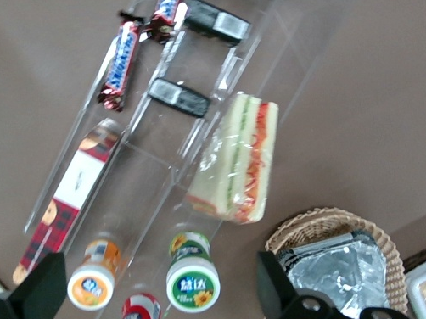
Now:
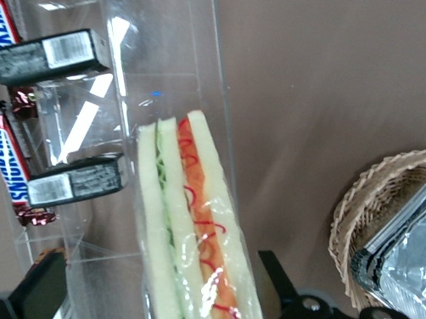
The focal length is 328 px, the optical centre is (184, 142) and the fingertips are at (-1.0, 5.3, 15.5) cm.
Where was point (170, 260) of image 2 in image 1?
[233, 163]
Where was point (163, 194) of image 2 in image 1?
[241, 131]
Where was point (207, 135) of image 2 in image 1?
[275, 119]
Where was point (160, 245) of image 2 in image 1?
[231, 153]
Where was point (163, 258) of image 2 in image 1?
[230, 159]
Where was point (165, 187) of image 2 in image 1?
[243, 129]
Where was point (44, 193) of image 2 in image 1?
[161, 91]
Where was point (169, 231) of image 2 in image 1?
[237, 150]
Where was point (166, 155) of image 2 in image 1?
[249, 115]
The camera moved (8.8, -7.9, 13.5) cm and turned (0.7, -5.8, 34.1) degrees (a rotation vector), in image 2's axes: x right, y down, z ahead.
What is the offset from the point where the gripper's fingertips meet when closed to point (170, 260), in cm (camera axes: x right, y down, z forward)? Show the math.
Match in image 1: (233, 163)
Lens distortion: small
Without the rotation = (233, 163) rotated by (-0.7, 5.8, -34.1) degrees = (270, 126)
Disparity in y = 126 - 260 = -134 px
Pixels from centre = 126 - 142 = -16 px
Depth = (focal length * move down - pixels from centre * move ahead) / disparity = (328 * (-7.9) - (-16) * 13.5) / (-134) = (-2591.2 - (-216)) / (-134) = -2375.2 / (-134) = 17.7 cm
Right of the camera = (x - centre x) * depth / focal length = (170 - 184) * 17.7 / 328 = -0.8 cm
Down from the camera = (y - centre y) * depth / focal length = (260 - 142) * 17.7 / 328 = 6.4 cm
Offset = (right, down, depth) - fingertips = (-0.8, 6.4, 17.7) - (-1.0, 5.3, 15.5) = (0.2, 1.1, 2.2) cm
Between the fingers? no
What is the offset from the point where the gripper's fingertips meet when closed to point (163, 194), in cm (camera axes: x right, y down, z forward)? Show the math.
Match in image 1: (241, 131)
Lens distortion: small
Without the rotation = (241, 131) rotated by (-0.7, 5.8, -34.1) degrees = (259, 94)
Disparity in y = 94 - 194 = -100 px
Pixels from centre = 94 - 142 = -48 px
Depth = (focal length * move down - pixels from centre * move ahead) / disparity = (328 * (-7.9) - (-48) * 13.5) / (-100) = (-2591.2 - (-648)) / (-100) = -1943.2 / (-100) = 19.4 cm
Right of the camera = (x - centre x) * depth / focal length = (163 - 184) * 19.4 / 328 = -1.2 cm
Down from the camera = (y - centre y) * depth / focal length = (194 - 142) * 19.4 / 328 = 3.1 cm
Offset = (right, down, depth) - fingertips = (-1.2, 3.1, 19.4) - (-1.0, 5.3, 15.5) = (-0.2, -2.2, 3.9) cm
Between the fingers? no
